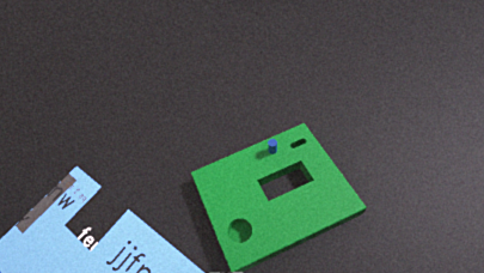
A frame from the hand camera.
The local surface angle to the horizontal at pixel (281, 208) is 0°.
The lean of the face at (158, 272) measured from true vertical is 90°.
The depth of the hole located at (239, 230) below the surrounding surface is 9 mm.
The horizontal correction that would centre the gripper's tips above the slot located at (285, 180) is 79 mm.
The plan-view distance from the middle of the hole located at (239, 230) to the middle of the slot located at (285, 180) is 45 mm.
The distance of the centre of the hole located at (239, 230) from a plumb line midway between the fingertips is 40 mm.
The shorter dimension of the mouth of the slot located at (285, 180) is 17 mm.
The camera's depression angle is 56°.
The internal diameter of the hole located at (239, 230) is 16 mm.
